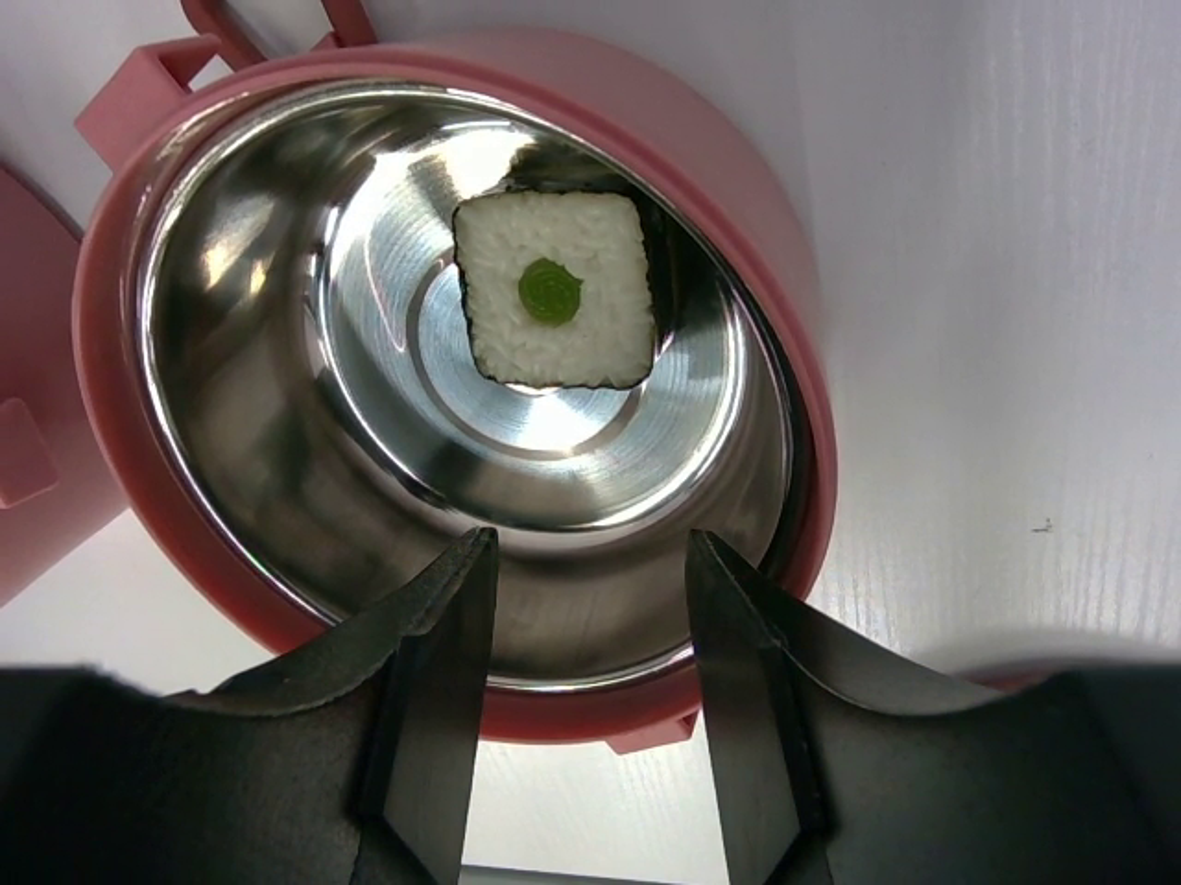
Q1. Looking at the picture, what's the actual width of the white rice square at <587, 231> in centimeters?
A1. Approx. 3.9 cm.

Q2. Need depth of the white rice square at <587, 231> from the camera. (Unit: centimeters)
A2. Approx. 14.0 cm.

